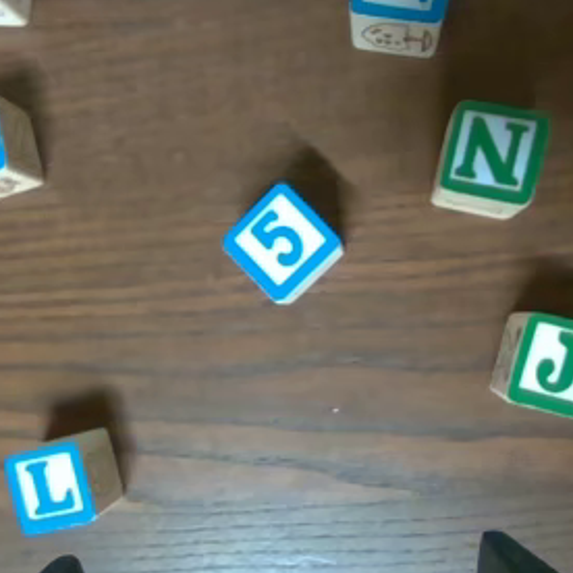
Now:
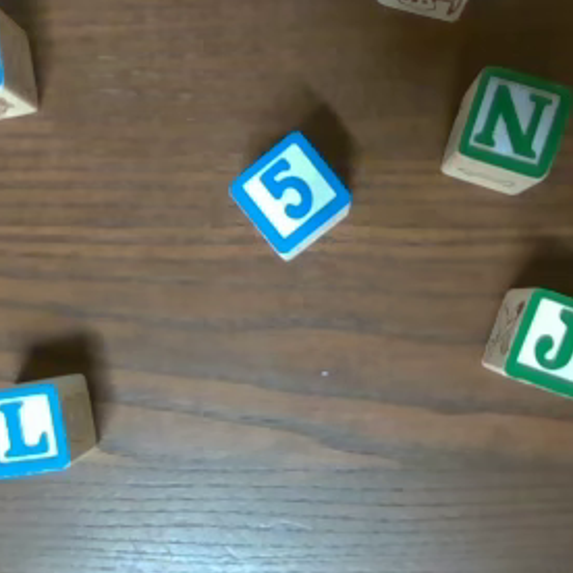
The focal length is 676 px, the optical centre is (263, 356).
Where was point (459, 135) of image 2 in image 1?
[441, 170]
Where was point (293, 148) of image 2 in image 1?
[280, 198]
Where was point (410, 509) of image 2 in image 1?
[432, 538]
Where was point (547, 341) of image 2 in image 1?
[548, 364]
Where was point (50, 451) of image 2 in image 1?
[76, 506]
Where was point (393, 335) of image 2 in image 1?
[399, 367]
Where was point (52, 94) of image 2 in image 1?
[56, 167]
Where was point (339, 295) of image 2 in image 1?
[343, 333]
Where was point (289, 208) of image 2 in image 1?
[281, 256]
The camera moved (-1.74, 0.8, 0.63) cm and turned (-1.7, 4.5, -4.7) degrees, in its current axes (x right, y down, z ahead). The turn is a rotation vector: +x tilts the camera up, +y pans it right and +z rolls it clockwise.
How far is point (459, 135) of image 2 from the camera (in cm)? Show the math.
In image 1: (441, 170)
Lens distortion: small
Corrected for the turn = (441, 170) rotated by (1.7, -4.5, 4.7) degrees = (402, 165)
Shift in x = 402 - 459 = -57 px
Pixels from centre = 402 - 263 = 139 px
Depth = (focal length · move right - pixels from centre · move ahead) / shift = (676 · (-1.74) - 139 · 0.63) / (-57) = (-1176.24 - 87.57) / (-57) = -1263.81 / (-57) = 22.2 cm
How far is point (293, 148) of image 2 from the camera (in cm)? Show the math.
In image 1: (280, 198)
Lens distortion: small
Corrected for the turn = (280, 198) rotated by (1.7, -4.5, 4.7) degrees = (241, 176)
Shift in x = 241 - 293 = -52 px
Pixels from centre = 241 - 263 = -22 px
Depth = (focal length · move right - pixels from centre · move ahead) / shift = (676 · (-1.74) - (-22) · 0.63) / (-52) = (-1176.24 - (-13.86)) / (-52) = -1162.38 / (-52) = 22.4 cm
